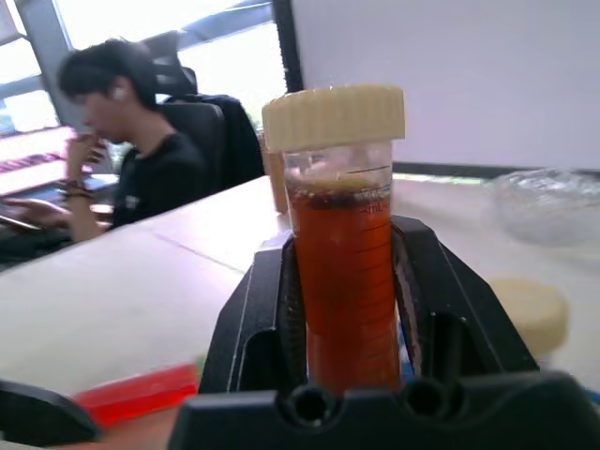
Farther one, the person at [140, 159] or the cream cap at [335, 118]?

The person.

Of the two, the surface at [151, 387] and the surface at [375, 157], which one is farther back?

The surface at [151, 387].

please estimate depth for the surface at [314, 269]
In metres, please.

0.086 metres.

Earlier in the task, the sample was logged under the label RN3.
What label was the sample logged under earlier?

The sample was logged under the label RN3.

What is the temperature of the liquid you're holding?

Can't tell from the photo.

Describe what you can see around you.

A clear tube of reddish-orange liquid with a cream screw cap is held upright between black gripper fingers over a pale table. Another cream cap, a clear plastic item and something red are nearby on the table. In the background, a person in a dark top sits sideways near some windows.

